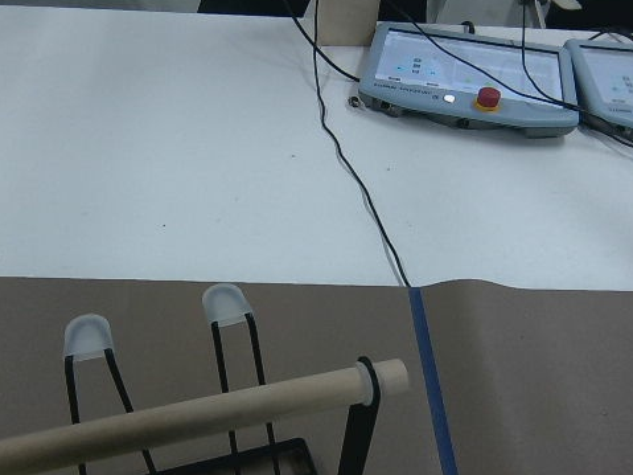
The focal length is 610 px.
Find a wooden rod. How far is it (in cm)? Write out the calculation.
Pixel: (52, 449)
Opposite edges: (113, 417), (121, 453)
Size in pixels = sqrt((121 - 113)^2 + (453 - 417)^2) = 37 px
True size ≈ 1.3 cm
Distance from the camera = focal length * true size / size in pixels = 610 * 1.3 / 37 = 21.4 cm
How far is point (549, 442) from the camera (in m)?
0.420
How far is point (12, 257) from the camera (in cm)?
65.2
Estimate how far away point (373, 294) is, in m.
0.502
